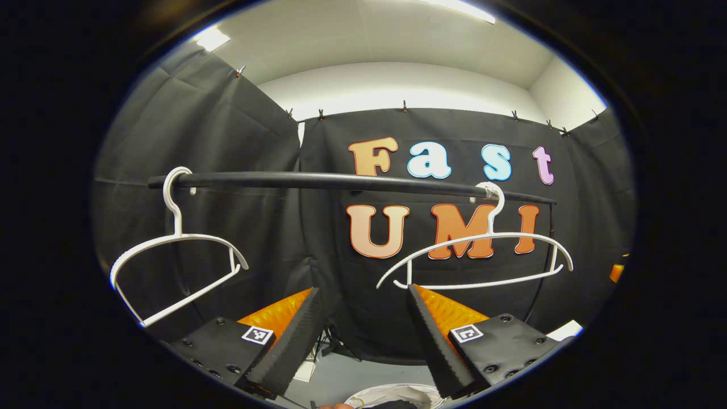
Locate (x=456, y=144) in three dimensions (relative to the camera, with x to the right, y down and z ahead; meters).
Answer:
(0.527, -0.390, 0.864)

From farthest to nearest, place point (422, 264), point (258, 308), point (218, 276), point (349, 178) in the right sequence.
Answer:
point (422, 264) > point (258, 308) > point (218, 276) > point (349, 178)

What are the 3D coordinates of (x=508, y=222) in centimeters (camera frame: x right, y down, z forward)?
(77.8, 10.3, 73.9)

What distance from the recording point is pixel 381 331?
89.4 centimetres

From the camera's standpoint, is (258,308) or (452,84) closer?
(258,308)

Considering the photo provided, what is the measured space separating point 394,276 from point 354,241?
0.314 meters

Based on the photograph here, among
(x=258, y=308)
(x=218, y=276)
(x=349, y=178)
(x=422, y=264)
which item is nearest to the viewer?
(x=349, y=178)

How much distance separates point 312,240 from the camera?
3.285ft

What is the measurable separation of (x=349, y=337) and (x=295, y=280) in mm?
617

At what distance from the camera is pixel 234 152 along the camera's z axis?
621 millimetres

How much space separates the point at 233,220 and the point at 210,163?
27.7cm

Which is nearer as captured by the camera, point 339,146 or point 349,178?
point 349,178

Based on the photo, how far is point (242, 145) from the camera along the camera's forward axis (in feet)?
2.177

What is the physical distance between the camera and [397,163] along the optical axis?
3.061 ft

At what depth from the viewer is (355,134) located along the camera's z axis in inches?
41.40

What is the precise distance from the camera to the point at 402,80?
3.885ft

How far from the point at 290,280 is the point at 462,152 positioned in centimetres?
122.6

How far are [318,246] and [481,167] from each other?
1.038 metres

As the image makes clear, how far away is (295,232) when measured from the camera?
3.233 ft

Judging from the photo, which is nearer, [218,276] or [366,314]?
[218,276]

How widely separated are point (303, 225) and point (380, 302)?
67.9cm

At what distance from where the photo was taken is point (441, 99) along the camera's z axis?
1.078m

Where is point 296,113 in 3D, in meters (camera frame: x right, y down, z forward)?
(-0.560, -0.889, 1.288)
